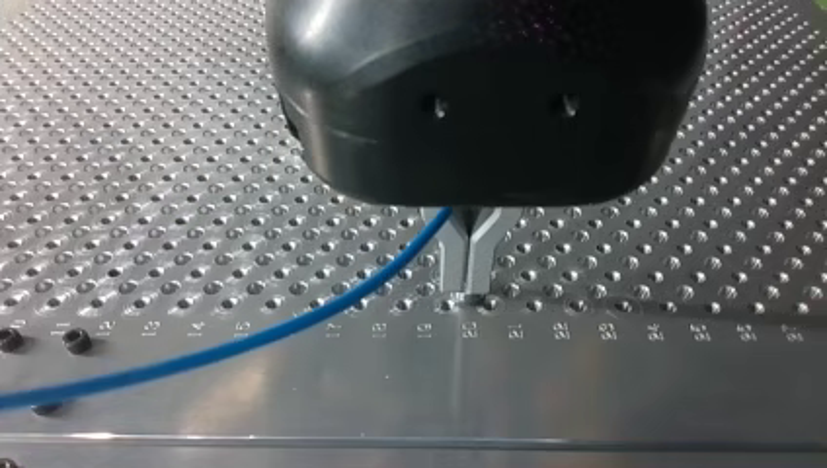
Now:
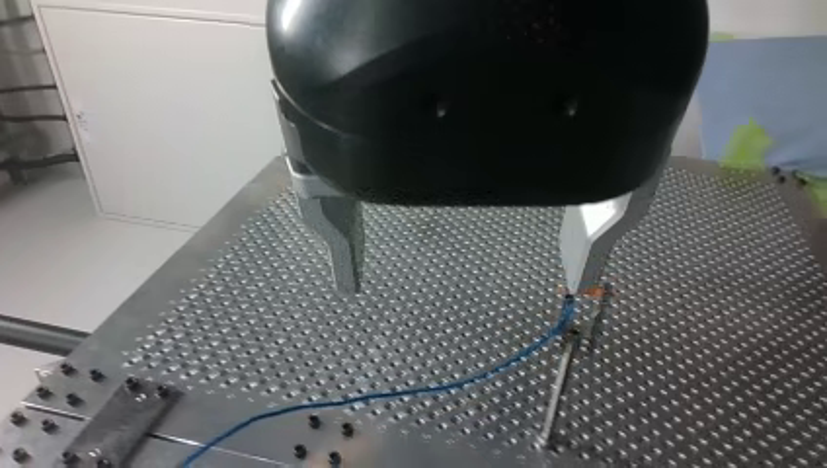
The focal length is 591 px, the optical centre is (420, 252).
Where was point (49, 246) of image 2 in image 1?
out of view
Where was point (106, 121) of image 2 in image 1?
out of view
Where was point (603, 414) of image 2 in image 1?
[552, 234]
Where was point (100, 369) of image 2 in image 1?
out of view
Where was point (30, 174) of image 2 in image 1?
out of view
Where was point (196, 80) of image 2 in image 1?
out of view
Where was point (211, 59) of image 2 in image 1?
out of view
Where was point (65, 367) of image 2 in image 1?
out of view
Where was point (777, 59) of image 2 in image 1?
out of view
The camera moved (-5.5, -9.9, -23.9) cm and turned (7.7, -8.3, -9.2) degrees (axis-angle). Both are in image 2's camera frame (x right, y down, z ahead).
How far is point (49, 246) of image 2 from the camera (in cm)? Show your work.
Match in image 1: out of view, so can't triangulate
Depth by eye ~ 189.0 cm
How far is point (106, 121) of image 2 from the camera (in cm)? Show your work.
Match in image 1: out of view, so can't triangulate
Depth by eye ~ 180.0 cm
